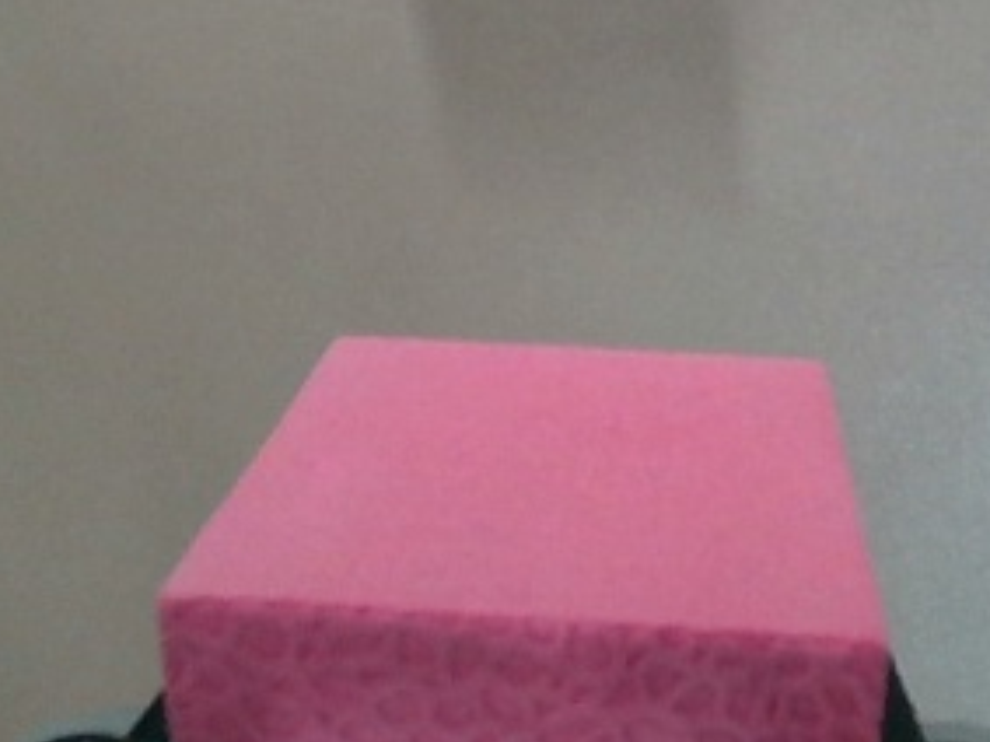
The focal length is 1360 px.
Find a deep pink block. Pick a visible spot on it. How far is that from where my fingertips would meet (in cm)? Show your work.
Where the fingertips would meet: pixel (555, 689), depth ≈ 16.4 cm
Deep pink block: pixel (526, 631), depth ≈ 11.0 cm
Forward = object depth − fingertip depth = 11.0 − 16.4 = -5.4 cm
Right of the fingertips ≈ 0.1 cm
Down from the fingertips ≈ -2.5 cm
Total distance = √(forward² + right² + down²) = √((-5.4)² + 0.1² + (-2.5)²) = 6.0 cm
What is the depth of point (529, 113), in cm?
29.0
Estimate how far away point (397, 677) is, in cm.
11.1
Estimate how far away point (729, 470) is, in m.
0.14
